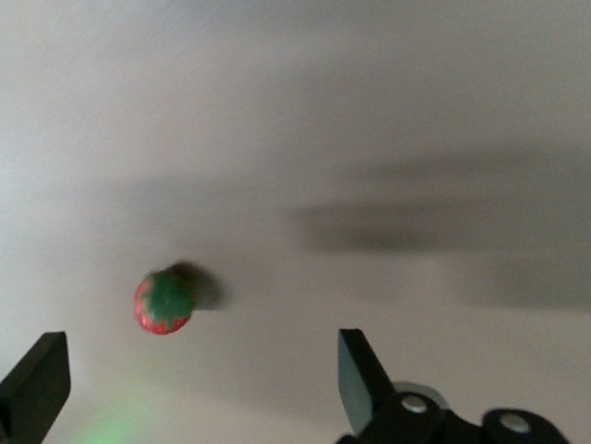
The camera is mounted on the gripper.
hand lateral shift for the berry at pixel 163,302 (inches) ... 0.9 to the left
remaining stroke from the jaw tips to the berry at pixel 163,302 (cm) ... 6.0
